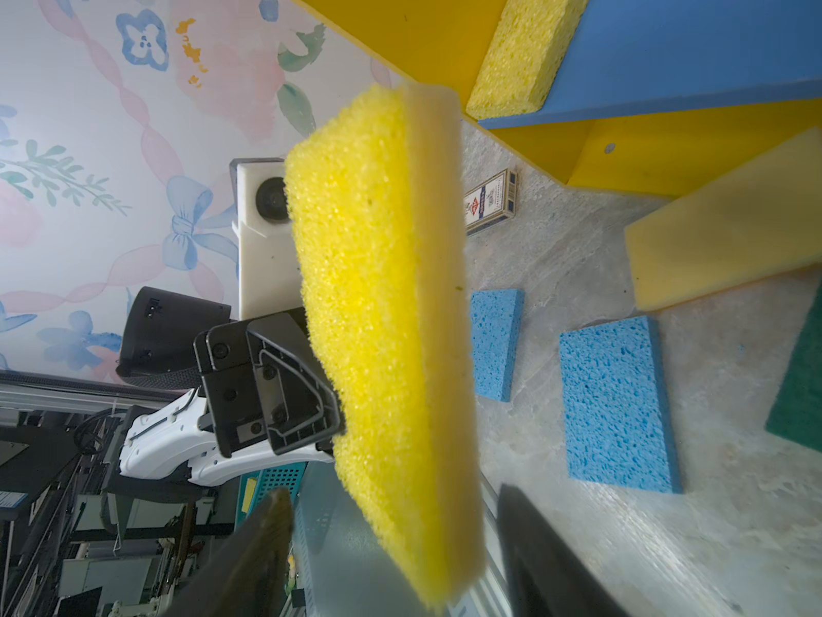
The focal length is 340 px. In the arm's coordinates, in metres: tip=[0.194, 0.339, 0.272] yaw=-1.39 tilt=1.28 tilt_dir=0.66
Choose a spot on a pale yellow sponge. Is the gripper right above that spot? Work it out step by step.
Pale yellow sponge: pixel (373, 174)
Going straight down, the gripper lands at: (736, 517)
Error right in the image ≈ 0.049 m, ignoring height (the point only appears left of the landing spot because of the viewpoint)
Error up in the image ≈ 0.053 m
Image right, in the arm's axes = (cos(yaw), sin(yaw)) = (cos(-1.39), sin(-1.39)) = (0.180, -0.984)
Image up, in the arm's axes = (-sin(yaw), cos(yaw)) = (0.984, 0.180)
Move = error right · image right + error up · image up = 0.049 · (0.180, -0.984) + 0.053 · (0.984, 0.180) = (0.061, -0.039) m
Goal = tip + move = (0.194, 0.339) + (0.061, -0.039) = (0.255, 0.300) m
Distance to move = √(0.061² + (-0.039)²) = 0.072 m
Lined up (within 0.02 m)? 0.072 ≥ 0.02, so no
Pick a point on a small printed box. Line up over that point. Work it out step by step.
Small printed box: pixel (489, 202)
Going straight down, the gripper lands at: (736, 517)
Error right in the image ≈ -0.109 m
Error up in the image ≈ 0.345 m
Image right, in the arm's axes = (cos(yaw), sin(yaw)) = (cos(-1.39), sin(-1.39)) = (0.180, -0.984)
Image up, in the arm's axes = (-sin(yaw), cos(yaw)) = (0.984, 0.180)
Move = error right · image right + error up · image up = -0.109 · (0.180, -0.984) + 0.345 · (0.984, 0.180) = (0.320, 0.169) m
Goal = tip + move = (0.194, 0.339) + (0.320, 0.169) = (0.514, 0.508) m
Distance to move = √(0.320² + 0.169²) = 0.362 m
Lined up to begin with (within 0.02 m)? 0.362 ≥ 0.02, so no
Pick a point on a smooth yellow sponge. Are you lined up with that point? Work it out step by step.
Smooth yellow sponge: pixel (773, 219)
Going straight down, the gripper lands at: (736, 517)
Error right in the image ≈ 0.090 m
Error up in the image ≈ 0.143 m
Image right, in the arm's axes = (cos(yaw), sin(yaw)) = (cos(-1.39), sin(-1.39)) = (0.180, -0.984)
Image up, in the arm's axes = (-sin(yaw), cos(yaw)) = (0.984, 0.180)
Move = error right · image right + error up · image up = 0.090 · (0.180, -0.984) + 0.143 · (0.984, 0.180) = (0.157, -0.063) m
Goal = tip + move = (0.194, 0.339) + (0.157, -0.063) = (0.351, 0.276) m
Distance to move = √(0.157² + (-0.063)²) = 0.169 m
Lined up (within 0.02 m)? 0.169 ≥ 0.02, so no
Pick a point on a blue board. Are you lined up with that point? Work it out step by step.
Blue board: pixel (657, 56)
Going straight down, the gripper lands at: (736, 517)
Error right in the image ≈ 0.092 m, ignoring height (the point only appears left of the landing spot because of the viewpoint)
Error up in the image ≈ 0.186 m
Image right, in the arm's axes = (cos(yaw), sin(yaw)) = (cos(-1.39), sin(-1.39)) = (0.180, -0.984)
Image up, in the arm's axes = (-sin(yaw), cos(yaw)) = (0.984, 0.180)
Move = error right · image right + error up · image up = 0.092 · (0.180, -0.984) + 0.186 · (0.984, 0.180) = (0.200, -0.057) m
Goal = tip + move = (0.194, 0.339) + (0.200, -0.057) = (0.394, 0.282) m
Distance to move = √(0.200² + (-0.057)²) = 0.208 m
Lined up (within 0.02 m)? 0.208 ≥ 0.02, so no
